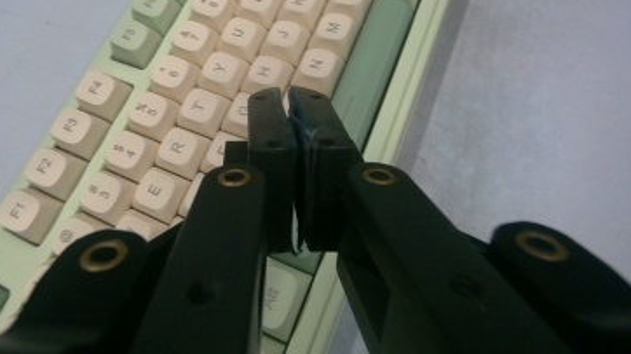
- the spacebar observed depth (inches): 5.9
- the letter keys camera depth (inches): 6.3
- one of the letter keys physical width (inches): 0.6
